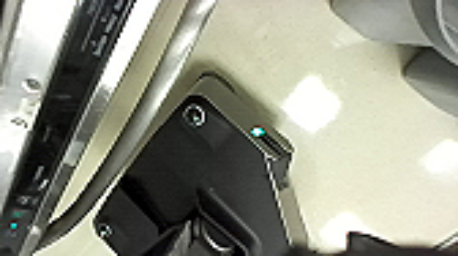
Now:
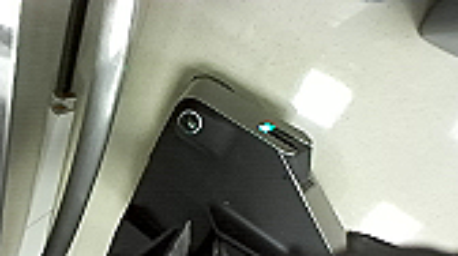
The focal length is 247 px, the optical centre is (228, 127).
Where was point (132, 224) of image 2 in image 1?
[124, 192]
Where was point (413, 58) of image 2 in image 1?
[393, 94]
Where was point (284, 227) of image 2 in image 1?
[256, 216]
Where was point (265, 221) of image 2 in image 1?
[241, 209]
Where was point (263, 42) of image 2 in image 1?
[269, 53]
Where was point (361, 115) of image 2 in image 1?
[340, 134]
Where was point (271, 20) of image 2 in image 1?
[280, 35]
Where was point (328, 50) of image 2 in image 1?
[324, 72]
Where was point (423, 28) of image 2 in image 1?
[407, 71]
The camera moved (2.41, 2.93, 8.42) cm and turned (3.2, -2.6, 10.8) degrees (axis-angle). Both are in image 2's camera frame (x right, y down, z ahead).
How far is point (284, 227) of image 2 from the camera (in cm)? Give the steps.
Same point in image 1: (256, 216)
Lens distortion: small
Without the rotation = (256, 216) rotated by (-3.2, 2.6, -10.8) degrees = (286, 224)
Disparity in y = 224 - 227 = -3 px, too small to triangulate
Estimated depth ~ 51.5 cm
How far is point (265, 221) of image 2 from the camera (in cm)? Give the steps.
Same point in image 1: (241, 209)
Lens distortion: small
Without the rotation = (241, 209) rotated by (-3.2, 2.6, -10.8) degrees = (269, 220)
Disparity in x = 269 - 265 = 4 px, too small to triangulate
Estimated depth ~ 52.5 cm
